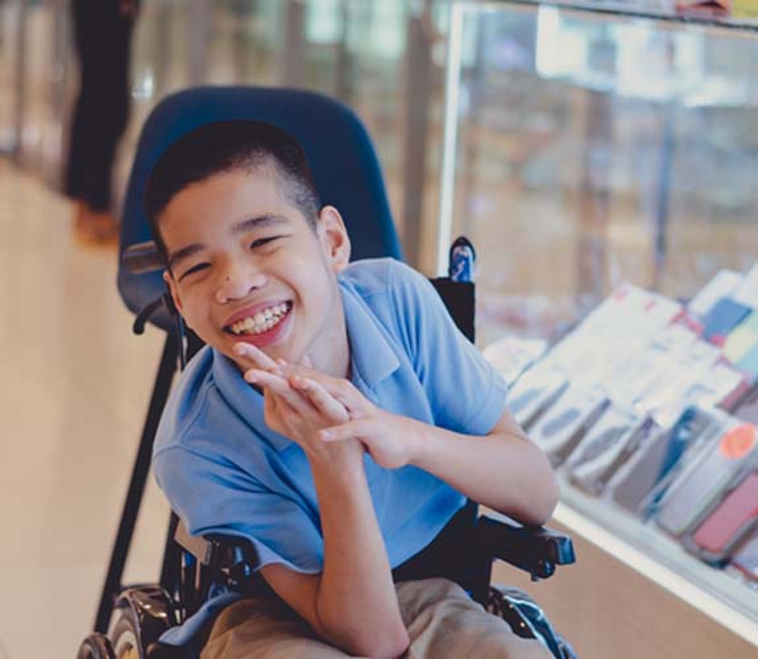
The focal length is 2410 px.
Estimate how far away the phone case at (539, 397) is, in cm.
266.2
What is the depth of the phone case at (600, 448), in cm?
258.3
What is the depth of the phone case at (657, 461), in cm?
248.7
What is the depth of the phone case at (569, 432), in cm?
264.3
